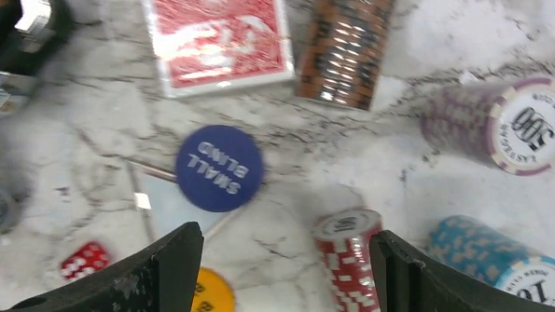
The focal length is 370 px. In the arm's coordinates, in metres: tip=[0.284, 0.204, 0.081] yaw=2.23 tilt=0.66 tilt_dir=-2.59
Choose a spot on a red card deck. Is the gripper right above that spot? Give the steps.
Red card deck: at (216, 18)
Going straight down, the gripper lands at: (282, 201)
Offset right in the picture ≈ -0.030 m
Offset up in the picture ≈ 0.095 m
Picture right, in the arm's axes = (cos(yaw), sin(yaw)) = (cos(2.23), sin(2.23)) = (-0.612, 0.790)
Picture up, in the arm's axes = (-sin(yaw), cos(yaw)) = (-0.790, -0.612)
Move = offset right × picture right + offset up × picture up = -0.030 × (-0.612, 0.790) + 0.095 × (-0.790, -0.612) = (-0.057, -0.082) m
Target = tip + move = (0.284, 0.204) + (-0.057, -0.082) = (0.227, 0.122) m
Length of the move = √((-0.057)² + (-0.082)²) = 0.100 m
Lined up (within 0.02 m)? 0.100 ≥ 0.02, so no
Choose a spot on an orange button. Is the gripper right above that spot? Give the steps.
Orange button: at (212, 310)
Going straight down, the gripper lands at: (282, 201)
Offset right in the picture ≈ -0.046 m
Offset up in the picture ≈ -0.067 m
Picture right, in the arm's axes = (cos(yaw), sin(yaw)) = (cos(2.23), sin(2.23)) = (-0.612, 0.790)
Picture up, in the arm's axes = (-sin(yaw), cos(yaw)) = (-0.790, -0.612)
Move = offset right × picture right + offset up × picture up = -0.046 × (-0.612, 0.790) + (-0.067) × (-0.790, -0.612) = (0.081, 0.005) m
Target = tip + move = (0.284, 0.204) + (0.081, 0.005) = (0.365, 0.209) m
Length of the move = √(0.081² + 0.005²) = 0.081 m
Lined up (within 0.02 m)? 0.081 ≥ 0.02, so no
